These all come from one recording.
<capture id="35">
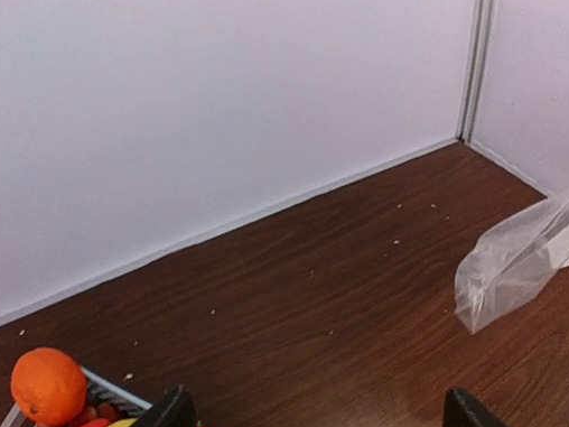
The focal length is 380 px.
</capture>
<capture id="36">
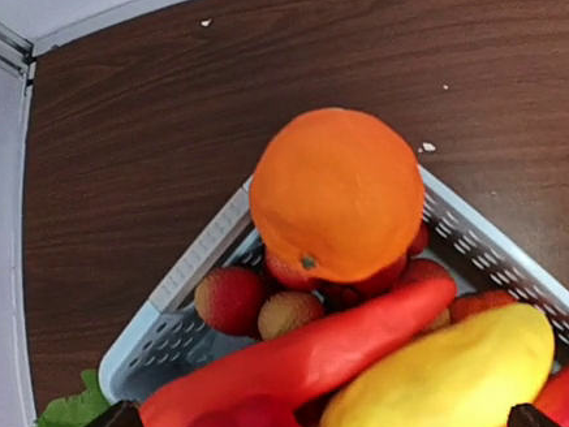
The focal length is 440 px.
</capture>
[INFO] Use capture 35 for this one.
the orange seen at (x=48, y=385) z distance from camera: 26 cm
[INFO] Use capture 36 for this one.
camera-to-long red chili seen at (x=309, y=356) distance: 19 cm
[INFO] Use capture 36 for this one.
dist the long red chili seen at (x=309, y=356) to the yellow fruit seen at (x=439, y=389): 6 cm
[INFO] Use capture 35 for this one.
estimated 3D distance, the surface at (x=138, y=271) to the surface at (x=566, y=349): 61 cm
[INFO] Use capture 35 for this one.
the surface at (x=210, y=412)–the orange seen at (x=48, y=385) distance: 18 cm
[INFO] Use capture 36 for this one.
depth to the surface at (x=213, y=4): 35 cm
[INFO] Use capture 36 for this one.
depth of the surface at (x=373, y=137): 17 cm
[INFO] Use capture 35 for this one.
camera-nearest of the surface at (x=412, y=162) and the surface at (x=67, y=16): The surface at (x=67, y=16)
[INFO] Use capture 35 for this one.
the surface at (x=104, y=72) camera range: 41 cm
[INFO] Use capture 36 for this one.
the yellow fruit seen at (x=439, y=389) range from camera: 16 cm
